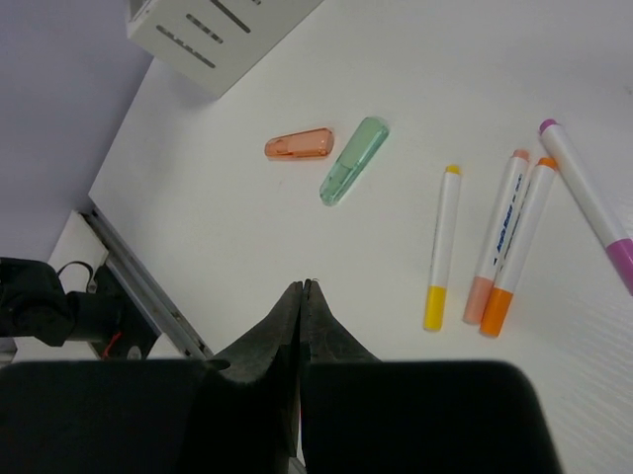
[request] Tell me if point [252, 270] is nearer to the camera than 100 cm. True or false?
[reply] true
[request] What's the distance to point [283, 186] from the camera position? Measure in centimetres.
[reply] 40.1 cm.
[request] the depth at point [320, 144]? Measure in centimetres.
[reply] Around 36.8 cm.
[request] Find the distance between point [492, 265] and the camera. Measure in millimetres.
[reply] 255 mm from the camera.
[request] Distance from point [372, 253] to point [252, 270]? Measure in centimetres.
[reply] roughly 13.8 cm
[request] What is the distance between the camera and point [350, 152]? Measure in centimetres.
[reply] 34.4 cm.
